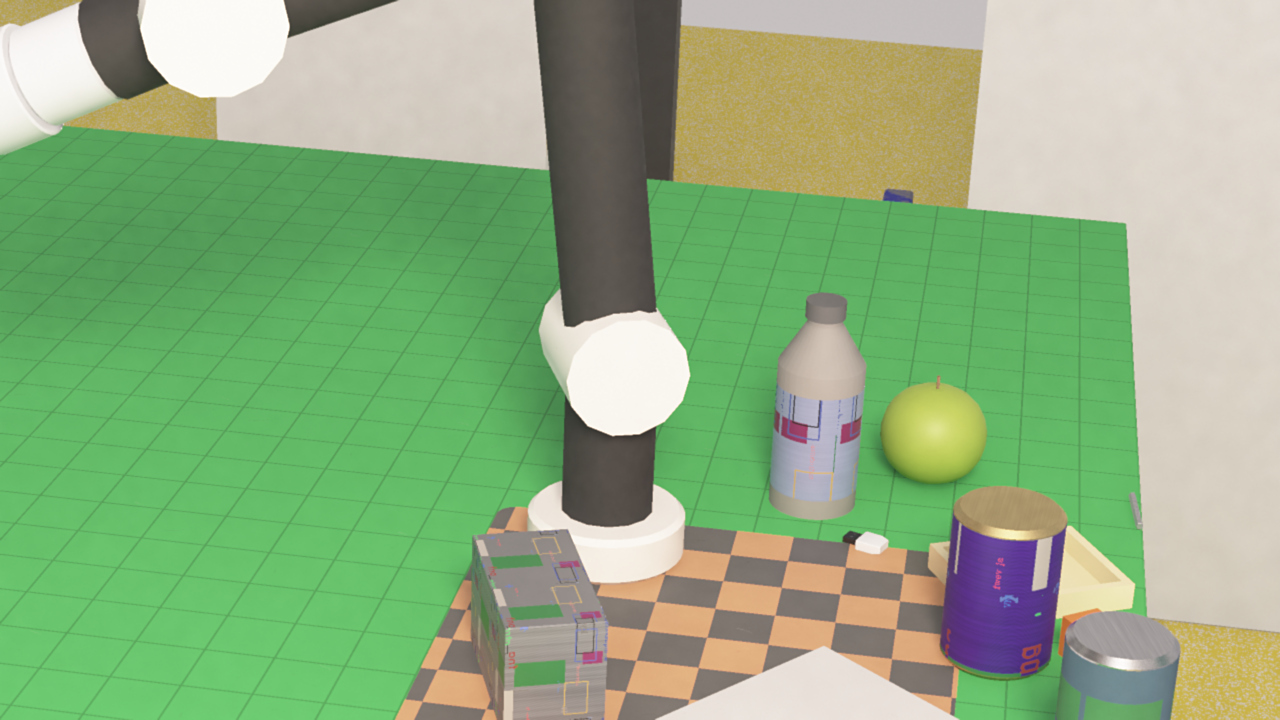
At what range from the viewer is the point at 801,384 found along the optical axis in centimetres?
179.2

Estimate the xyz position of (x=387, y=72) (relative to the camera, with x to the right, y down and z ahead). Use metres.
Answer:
(-0.419, -0.477, 4.100)

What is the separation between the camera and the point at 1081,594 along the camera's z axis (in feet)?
5.584

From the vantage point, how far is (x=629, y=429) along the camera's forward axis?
1.684 meters

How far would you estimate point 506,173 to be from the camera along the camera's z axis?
2.537 meters

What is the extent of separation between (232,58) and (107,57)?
7.8 cm

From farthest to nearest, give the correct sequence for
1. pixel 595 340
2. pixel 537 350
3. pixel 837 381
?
pixel 537 350 → pixel 837 381 → pixel 595 340

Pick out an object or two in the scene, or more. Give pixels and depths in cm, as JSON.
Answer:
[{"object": "plug", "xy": [866, 542], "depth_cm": 178.2}, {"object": "box", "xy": [537, 627], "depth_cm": 150.2}]

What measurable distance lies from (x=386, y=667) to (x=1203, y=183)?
72.64 inches

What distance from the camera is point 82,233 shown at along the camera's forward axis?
2.324 meters

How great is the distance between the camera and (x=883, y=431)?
1.881 meters

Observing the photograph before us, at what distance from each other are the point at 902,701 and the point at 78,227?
3.648 feet

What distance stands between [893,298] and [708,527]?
51.2 centimetres

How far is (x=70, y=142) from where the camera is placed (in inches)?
101.24

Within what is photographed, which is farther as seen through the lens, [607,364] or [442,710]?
[607,364]

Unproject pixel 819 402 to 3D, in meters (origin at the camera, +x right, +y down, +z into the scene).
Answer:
(0.130, 0.031, 1.792)

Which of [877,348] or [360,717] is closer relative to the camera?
[360,717]

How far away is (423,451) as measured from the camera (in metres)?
1.911
